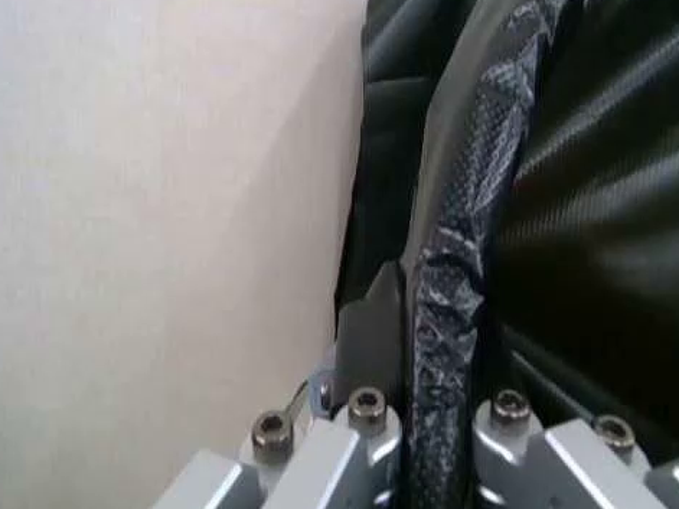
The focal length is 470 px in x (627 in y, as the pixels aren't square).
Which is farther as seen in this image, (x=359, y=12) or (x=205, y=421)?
(x=205, y=421)

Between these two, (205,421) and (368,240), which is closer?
(368,240)

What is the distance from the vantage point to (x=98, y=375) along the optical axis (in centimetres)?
42.3

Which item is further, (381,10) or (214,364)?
(214,364)

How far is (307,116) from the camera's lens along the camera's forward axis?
0.37m

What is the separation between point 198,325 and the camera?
418mm

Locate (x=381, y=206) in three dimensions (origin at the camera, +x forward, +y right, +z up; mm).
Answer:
(332, 30, 25)

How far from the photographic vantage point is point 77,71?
34.7 centimetres

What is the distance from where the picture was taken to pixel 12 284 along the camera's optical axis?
391mm

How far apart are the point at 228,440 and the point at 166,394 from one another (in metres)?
0.07

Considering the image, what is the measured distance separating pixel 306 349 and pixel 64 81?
24.4cm

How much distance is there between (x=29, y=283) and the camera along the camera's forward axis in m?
0.39

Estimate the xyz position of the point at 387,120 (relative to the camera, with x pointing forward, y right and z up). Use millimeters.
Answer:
(310, 32, 65)

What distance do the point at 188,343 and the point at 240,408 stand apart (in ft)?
0.23

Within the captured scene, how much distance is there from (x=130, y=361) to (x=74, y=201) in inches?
4.46

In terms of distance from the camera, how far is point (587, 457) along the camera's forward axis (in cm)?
7.1

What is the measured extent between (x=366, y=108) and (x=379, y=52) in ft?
0.09

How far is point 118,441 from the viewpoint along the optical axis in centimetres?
44.5

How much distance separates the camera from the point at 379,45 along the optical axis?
30.4 cm

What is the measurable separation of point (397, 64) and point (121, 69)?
0.20 metres

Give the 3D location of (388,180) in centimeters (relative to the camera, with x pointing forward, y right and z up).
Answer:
(32.4, 3.5, 3.8)
